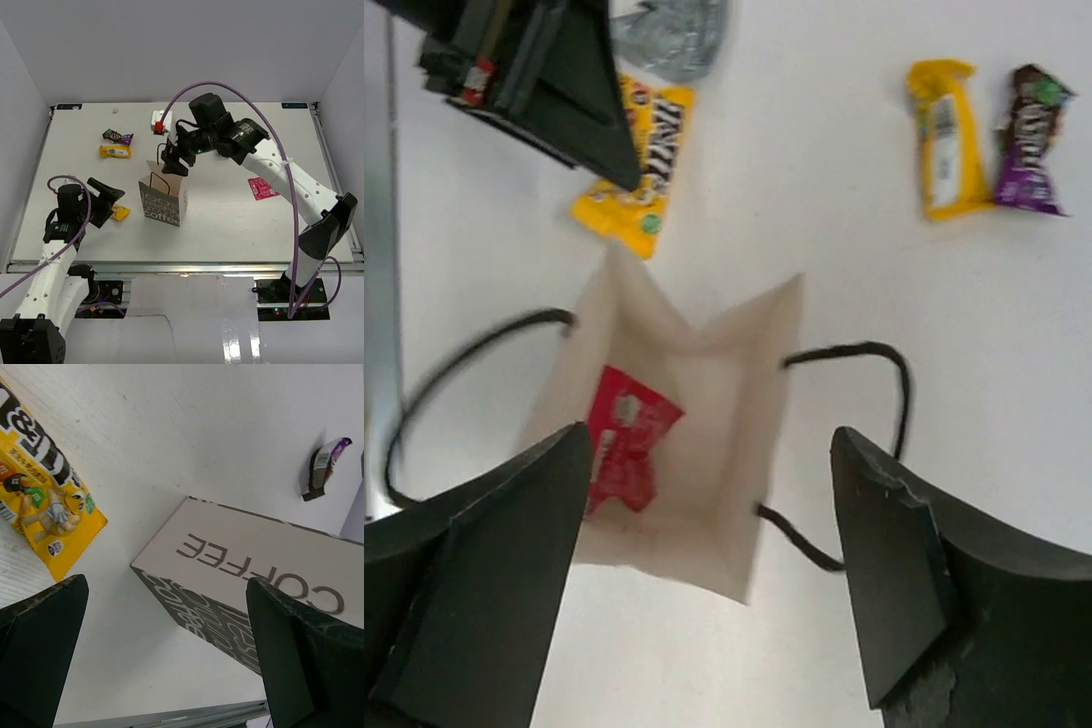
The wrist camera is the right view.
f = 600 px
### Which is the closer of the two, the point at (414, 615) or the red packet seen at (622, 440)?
The point at (414, 615) sits closer.

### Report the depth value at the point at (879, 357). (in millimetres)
It's 458 millimetres away.

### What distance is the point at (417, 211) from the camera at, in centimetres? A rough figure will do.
43 centimetres or so.

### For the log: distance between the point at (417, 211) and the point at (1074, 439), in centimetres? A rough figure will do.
Approximately 53 centimetres.

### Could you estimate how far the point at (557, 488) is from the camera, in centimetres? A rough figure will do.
Looks like 12 centimetres.

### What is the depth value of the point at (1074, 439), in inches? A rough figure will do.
About 18 inches.

